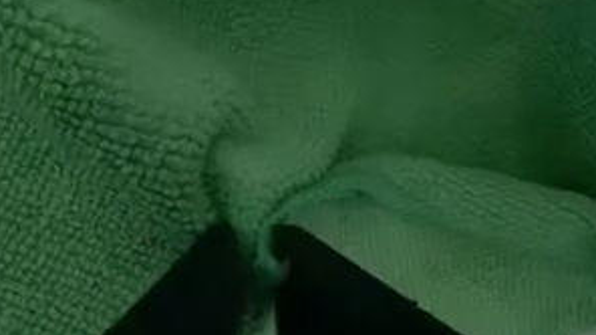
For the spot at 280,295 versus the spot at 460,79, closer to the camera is the spot at 280,295.
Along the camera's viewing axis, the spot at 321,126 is 0.113m out.
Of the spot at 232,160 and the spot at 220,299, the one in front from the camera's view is the spot at 220,299.
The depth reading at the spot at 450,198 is 0.119m.
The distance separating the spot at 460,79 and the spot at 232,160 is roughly 0.046m.
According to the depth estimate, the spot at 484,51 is 0.120m from the camera.
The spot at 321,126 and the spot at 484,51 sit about 0.032m from each other.
